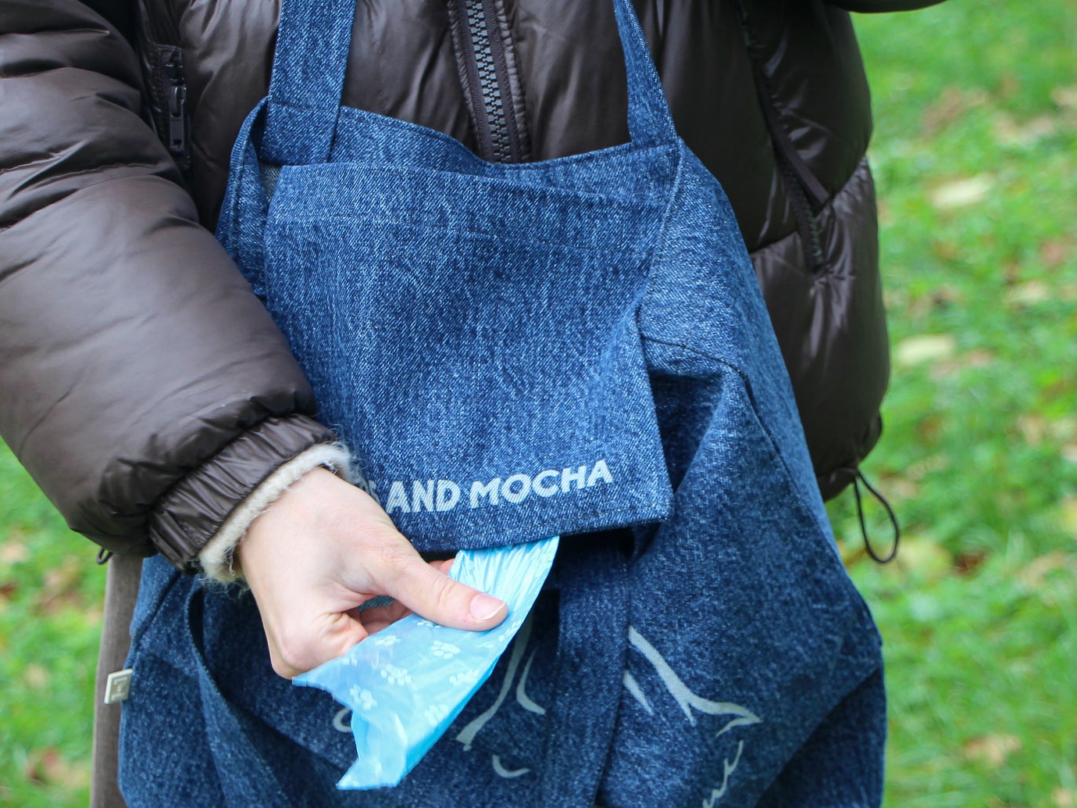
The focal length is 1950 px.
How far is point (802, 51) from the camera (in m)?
0.92
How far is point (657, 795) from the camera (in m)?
0.83
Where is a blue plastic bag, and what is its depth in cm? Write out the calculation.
Location: (427, 668)
Endpoints: (339, 783), (552, 537)
Apparent size = √((552 − 339)² + (783 − 537)²) = 325 px
True size ≈ 13.3 cm
Distance from the camera = focal length × true size / apparent size = 1950 × 13.3 / 325 = 79.8 cm
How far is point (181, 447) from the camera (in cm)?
80.3
